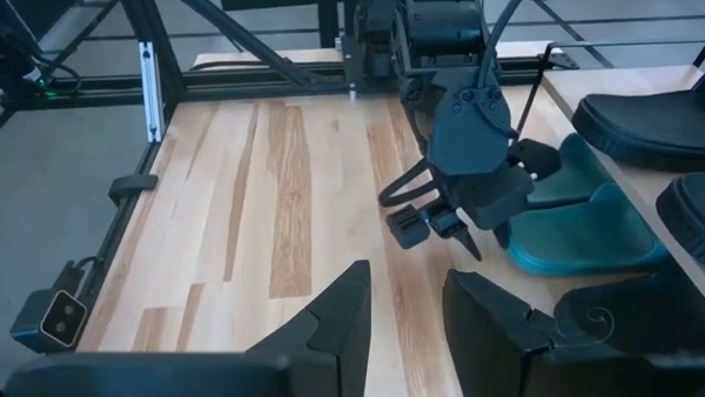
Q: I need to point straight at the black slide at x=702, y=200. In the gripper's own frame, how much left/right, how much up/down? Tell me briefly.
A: The gripper should go 21.8 centimeters right and 3.0 centimeters down.
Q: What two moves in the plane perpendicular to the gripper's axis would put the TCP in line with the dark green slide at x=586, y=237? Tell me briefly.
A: The gripper should go 23.8 centimeters right and 12.8 centimeters down.
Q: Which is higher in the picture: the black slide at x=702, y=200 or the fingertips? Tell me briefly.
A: The black slide at x=702, y=200 is higher in the picture.
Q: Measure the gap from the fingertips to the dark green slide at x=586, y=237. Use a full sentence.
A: The distance separating the dark green slide at x=586, y=237 from the fingertips is 40.4 centimeters.
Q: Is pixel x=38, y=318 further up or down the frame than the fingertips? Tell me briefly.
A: Pixel x=38, y=318 is further down in the frame.
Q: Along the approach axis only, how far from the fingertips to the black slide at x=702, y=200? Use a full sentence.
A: Moving straight along its axis, the tool tip reaches the level of the black slide at x=702, y=200 after 15.0 centimeters.
